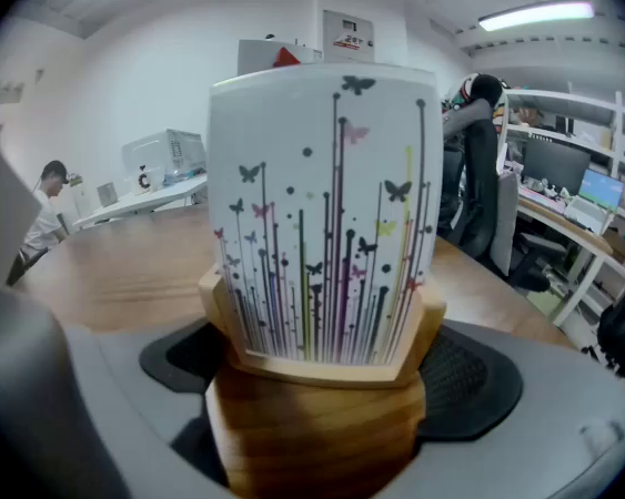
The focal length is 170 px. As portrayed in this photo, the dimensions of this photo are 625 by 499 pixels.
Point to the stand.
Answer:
[321,413]

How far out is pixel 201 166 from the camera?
2.897 feet

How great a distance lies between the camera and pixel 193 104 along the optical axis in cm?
97.7

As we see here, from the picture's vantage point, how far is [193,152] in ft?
2.53

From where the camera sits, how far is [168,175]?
0.56 metres

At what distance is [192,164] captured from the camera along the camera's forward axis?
777mm
